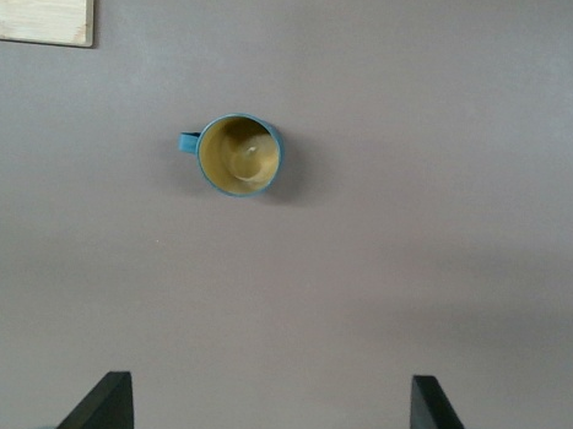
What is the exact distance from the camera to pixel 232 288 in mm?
596

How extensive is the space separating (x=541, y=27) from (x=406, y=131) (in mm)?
186

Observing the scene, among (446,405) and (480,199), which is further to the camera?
(480,199)

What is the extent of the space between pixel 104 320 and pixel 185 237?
15.7 cm

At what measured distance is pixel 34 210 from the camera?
0.60 m

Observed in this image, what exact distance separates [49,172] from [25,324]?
8.04 inches

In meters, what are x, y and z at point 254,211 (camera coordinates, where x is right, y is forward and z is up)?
(-0.038, 0.576, 0.004)

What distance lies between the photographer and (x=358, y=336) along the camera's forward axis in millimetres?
595

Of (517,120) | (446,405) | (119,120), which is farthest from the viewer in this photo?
(119,120)

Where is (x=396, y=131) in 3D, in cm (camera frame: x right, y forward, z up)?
(12.8, 54.5, 9.6)

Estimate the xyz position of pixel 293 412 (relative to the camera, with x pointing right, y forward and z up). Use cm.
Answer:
(1.0, 62.2, -26.0)

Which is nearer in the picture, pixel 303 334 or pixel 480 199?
pixel 480 199

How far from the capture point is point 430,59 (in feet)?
1.73

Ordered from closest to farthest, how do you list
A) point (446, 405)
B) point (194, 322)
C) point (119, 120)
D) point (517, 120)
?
point (446, 405) → point (517, 120) → point (119, 120) → point (194, 322)

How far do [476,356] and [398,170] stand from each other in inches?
10.14

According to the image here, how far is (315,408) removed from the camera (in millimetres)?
619

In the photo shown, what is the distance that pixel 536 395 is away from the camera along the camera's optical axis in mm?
593

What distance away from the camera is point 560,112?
0.53 m

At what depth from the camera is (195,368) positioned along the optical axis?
0.62 meters

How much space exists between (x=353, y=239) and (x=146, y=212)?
25.4cm

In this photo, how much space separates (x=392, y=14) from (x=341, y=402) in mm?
480

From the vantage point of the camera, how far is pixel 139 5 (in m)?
0.54
